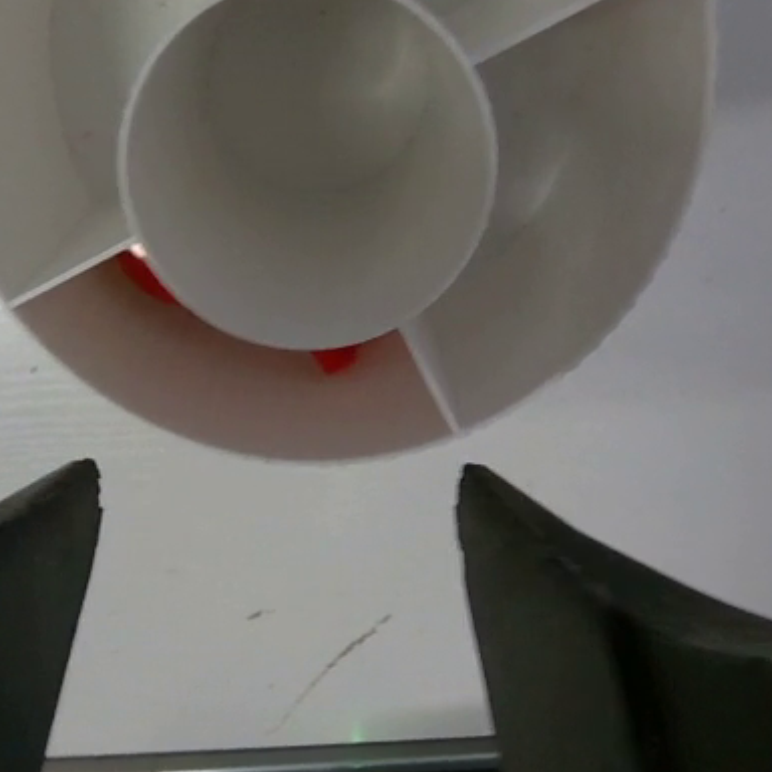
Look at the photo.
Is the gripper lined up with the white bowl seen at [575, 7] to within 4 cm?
Nope.
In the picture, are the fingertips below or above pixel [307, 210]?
In the picture, the fingertips are below pixel [307, 210].
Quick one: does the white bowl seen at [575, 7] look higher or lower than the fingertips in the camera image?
In the camera image, the white bowl seen at [575, 7] appears higher than the fingertips.
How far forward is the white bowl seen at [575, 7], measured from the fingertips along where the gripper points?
Around 0.056 m forward.
